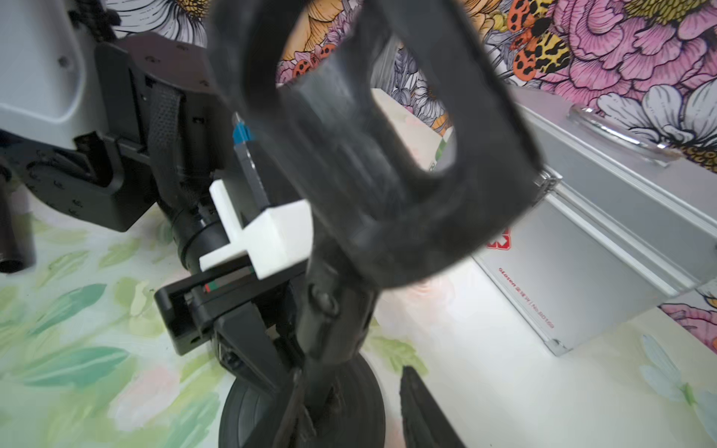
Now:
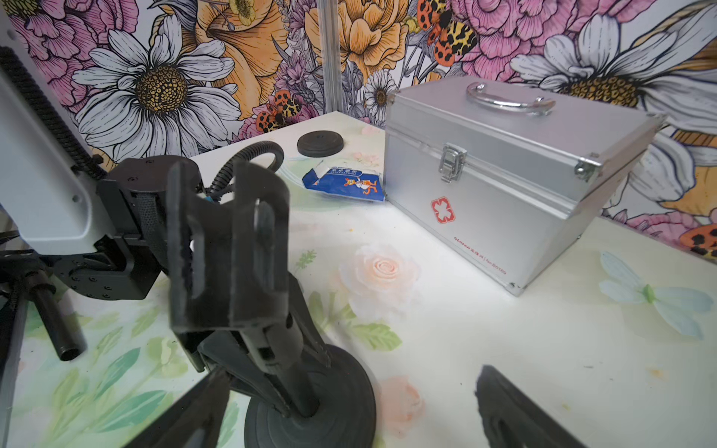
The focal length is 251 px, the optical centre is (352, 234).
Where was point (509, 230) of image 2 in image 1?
[581, 284]
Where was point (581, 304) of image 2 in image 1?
[621, 384]
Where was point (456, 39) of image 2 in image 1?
[545, 54]
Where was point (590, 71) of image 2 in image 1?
[689, 136]
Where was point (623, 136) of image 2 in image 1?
out of view
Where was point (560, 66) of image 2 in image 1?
[656, 121]
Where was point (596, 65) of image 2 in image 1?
[698, 132]
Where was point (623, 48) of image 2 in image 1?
out of view
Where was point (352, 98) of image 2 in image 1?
[401, 81]
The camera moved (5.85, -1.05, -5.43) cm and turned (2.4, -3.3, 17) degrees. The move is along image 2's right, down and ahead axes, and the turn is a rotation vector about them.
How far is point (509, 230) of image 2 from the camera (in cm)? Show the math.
Match in image 1: (581, 284)
Lens distortion: small
Without the rotation = (581, 284) rotated by (-2.4, 3.3, -17) degrees = (616, 222)
Parallax in x = 616 - 509 = 107 px
Pixels from centre = 616 - 352 = 264 px
Depth = (focal length × move right - pixels from centre × move ahead) / parallax = (251 × 5.85 - 264 × (-5.43)) / 107 = (1468.35 - (-1433.52)) / 107 = 2901.87 / 107 = 27.1 cm
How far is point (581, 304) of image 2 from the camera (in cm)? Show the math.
Match in image 1: (621, 384)
Lens distortion: small, but non-square pixels can throw off triangulation
Estimated depth ≈ 29.3 cm
